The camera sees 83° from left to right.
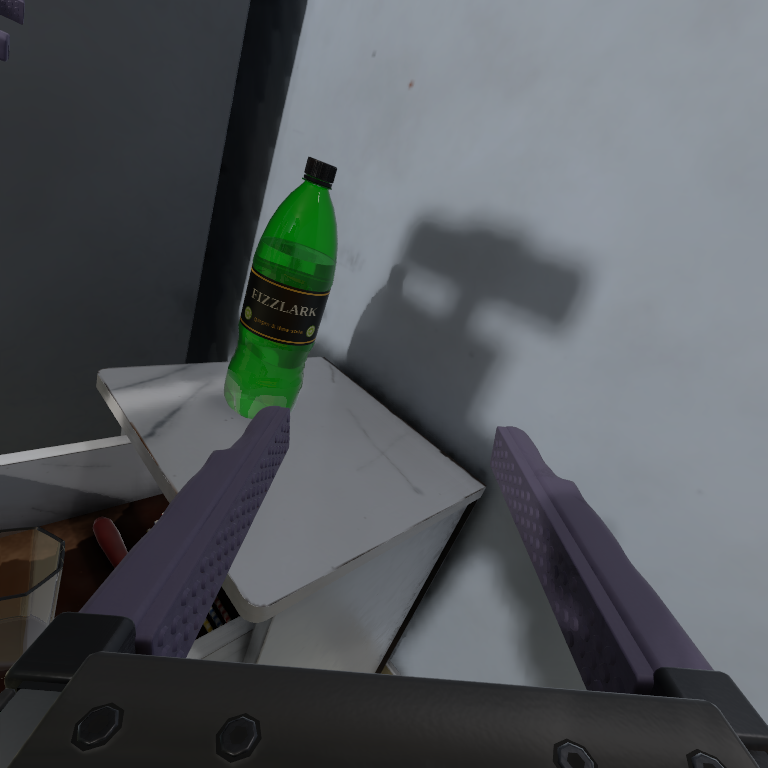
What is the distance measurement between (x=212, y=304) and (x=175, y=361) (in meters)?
0.23

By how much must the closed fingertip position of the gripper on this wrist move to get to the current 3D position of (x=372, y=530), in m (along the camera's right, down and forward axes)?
(-0.015, 0.129, 0.278)

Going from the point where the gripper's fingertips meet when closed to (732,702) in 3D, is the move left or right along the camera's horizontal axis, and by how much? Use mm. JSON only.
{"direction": "right", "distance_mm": 49}

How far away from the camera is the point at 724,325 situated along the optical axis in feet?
1.39

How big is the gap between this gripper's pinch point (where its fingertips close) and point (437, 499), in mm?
388

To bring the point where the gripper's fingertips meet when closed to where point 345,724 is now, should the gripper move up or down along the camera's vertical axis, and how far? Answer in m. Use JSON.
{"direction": "down", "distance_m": 0.019}

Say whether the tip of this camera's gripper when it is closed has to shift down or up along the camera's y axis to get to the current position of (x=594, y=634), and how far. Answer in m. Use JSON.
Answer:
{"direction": "down", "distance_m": 0.028}

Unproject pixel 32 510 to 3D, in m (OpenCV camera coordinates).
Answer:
(-0.413, 0.149, 0.512)

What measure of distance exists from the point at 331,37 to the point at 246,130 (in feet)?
0.94

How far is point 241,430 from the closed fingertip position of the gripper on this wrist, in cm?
39.1

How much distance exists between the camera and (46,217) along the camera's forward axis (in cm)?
66.2

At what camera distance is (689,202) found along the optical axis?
1.428 ft

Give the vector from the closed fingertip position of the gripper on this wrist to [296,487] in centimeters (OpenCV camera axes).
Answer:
(-9.6, 9.0, 29.6)

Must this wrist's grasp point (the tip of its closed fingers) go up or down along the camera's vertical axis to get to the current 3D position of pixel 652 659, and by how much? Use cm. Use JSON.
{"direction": "down", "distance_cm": 2.6}

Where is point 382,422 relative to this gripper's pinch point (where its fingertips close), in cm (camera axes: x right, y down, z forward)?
(-0.5, 3.8, 48.6)

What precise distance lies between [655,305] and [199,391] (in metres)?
0.54

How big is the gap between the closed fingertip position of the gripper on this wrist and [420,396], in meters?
0.52

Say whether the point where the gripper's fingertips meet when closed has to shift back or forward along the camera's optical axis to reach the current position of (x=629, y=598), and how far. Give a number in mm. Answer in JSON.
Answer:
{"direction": "back", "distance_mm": 82}

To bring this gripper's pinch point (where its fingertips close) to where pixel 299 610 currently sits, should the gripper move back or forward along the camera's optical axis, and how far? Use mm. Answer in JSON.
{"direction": "forward", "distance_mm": 236}

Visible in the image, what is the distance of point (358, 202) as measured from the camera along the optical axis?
73.8cm
